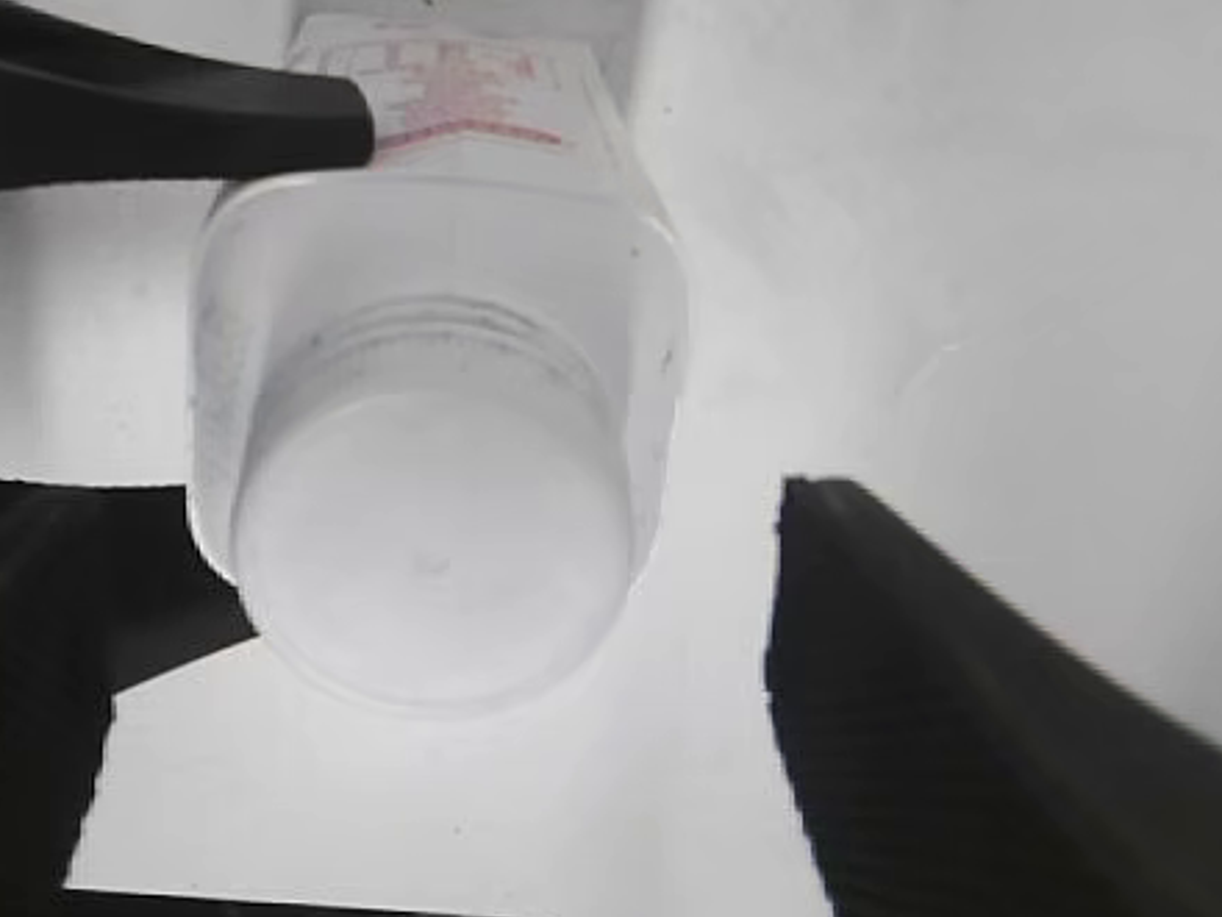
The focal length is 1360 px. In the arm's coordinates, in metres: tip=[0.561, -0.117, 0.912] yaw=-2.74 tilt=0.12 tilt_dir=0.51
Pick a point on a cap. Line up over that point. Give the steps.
Cap: pixel (426, 529)
Where the gripper would land: (451, 539)
Offset right in the image ≈ -0.002 m
Offset up in the image ≈ 0.001 m
Image right, in the arm's axes = (cos(yaw), sin(yaw)) = (cos(-2.74), sin(-2.74)) = (-0.920, -0.391)
Image up, in the arm's axes = (-sin(yaw), cos(yaw)) = (0.391, -0.920)
Move = offset right · image right + offset up · image up = -0.002 · (-0.920, -0.391) + 0.001 · (0.391, -0.920) = (0.002, 0.000) m
New position = tip + move = (0.561, -0.117) + (0.002, 0.000) = (0.563, -0.117) m
Length of the move = √(0.002² + 0.000²) = 0.002 m
Already lined up (within 0.02 m)? 0.002 < 0.02, so yes
